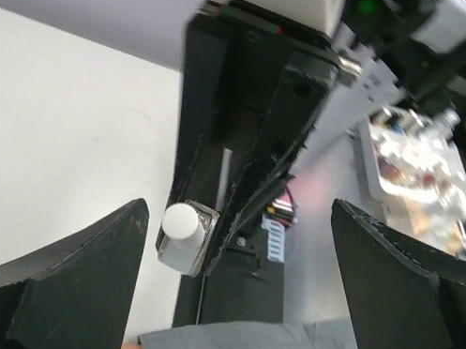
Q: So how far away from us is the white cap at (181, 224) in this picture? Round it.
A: 0.16 m
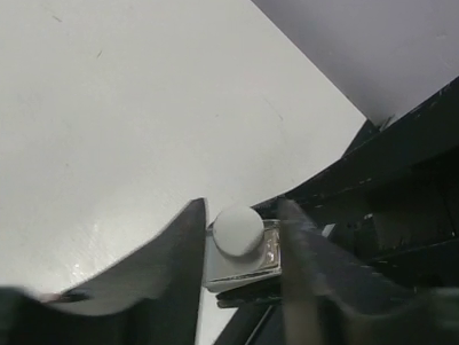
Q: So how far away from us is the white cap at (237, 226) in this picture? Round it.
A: 0.15 m
